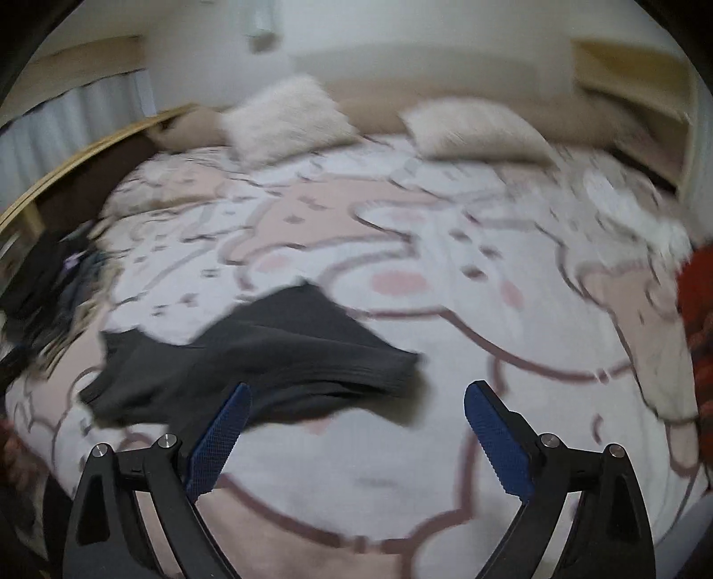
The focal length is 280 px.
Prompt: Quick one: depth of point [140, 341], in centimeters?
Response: Roughly 27.1 centimeters from the viewpoint.

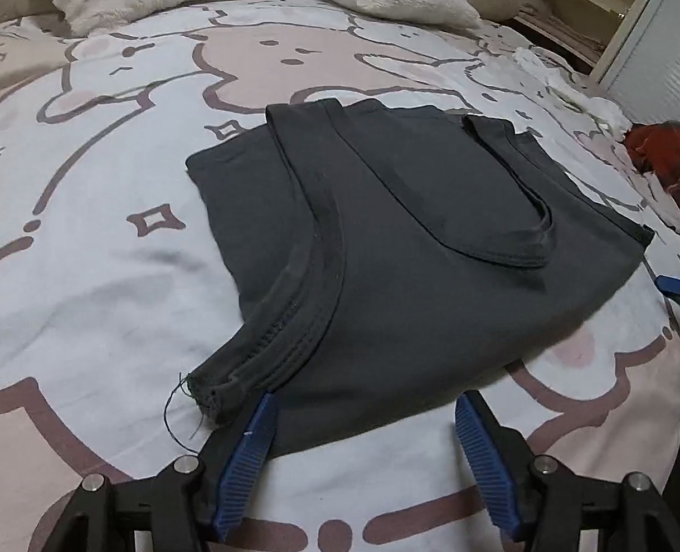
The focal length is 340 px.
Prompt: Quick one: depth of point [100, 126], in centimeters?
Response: Roughly 20.8 centimeters from the viewpoint.

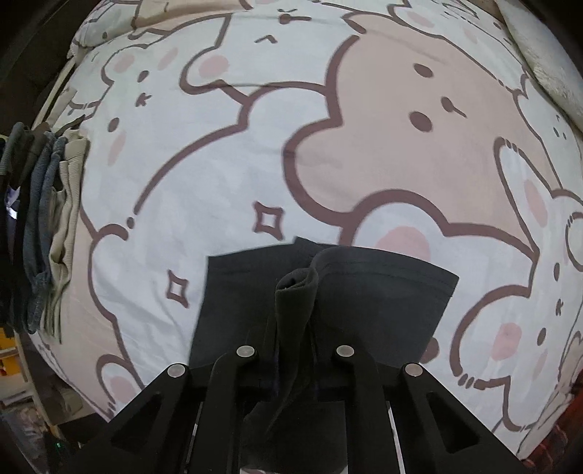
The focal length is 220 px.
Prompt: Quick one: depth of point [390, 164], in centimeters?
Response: Roughly 16.2 centimeters from the viewpoint.

